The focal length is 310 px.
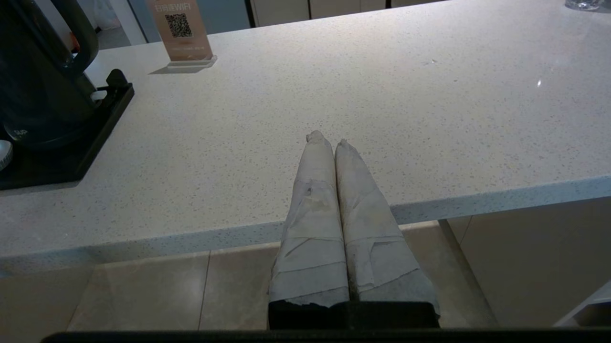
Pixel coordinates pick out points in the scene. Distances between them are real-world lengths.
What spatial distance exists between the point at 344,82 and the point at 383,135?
0.145 m

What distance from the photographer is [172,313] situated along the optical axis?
1153 mm

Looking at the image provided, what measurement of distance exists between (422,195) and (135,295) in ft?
4.238

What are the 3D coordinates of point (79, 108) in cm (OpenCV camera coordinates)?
(-34.1, -9.8, 45.4)

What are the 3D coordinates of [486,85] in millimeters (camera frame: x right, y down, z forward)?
(258, -127, 436)

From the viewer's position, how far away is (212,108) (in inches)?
18.32

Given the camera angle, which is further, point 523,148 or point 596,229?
point 596,229

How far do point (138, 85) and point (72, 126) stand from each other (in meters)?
0.142

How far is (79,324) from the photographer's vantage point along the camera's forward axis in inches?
45.13

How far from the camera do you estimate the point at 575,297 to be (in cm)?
60.6

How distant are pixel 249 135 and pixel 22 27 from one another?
30.3cm

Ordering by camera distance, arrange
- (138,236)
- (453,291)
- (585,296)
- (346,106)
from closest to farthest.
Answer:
(138,236) → (346,106) → (585,296) → (453,291)

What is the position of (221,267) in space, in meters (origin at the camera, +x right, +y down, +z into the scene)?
(-0.353, 0.390, 1.262)

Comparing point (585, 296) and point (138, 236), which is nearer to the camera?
point (138, 236)

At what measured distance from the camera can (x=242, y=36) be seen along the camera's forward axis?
2.173 ft

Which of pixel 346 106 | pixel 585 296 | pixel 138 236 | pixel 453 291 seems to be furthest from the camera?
pixel 453 291

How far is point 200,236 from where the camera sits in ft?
1.032

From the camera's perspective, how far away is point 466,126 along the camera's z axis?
37.8 centimetres

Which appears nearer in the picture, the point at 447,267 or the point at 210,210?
the point at 210,210

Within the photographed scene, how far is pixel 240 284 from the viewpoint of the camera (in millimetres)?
1202

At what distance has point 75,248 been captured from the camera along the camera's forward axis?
32.3cm

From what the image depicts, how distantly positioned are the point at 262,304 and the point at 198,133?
2.953 feet

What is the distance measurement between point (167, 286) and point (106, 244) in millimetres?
1045
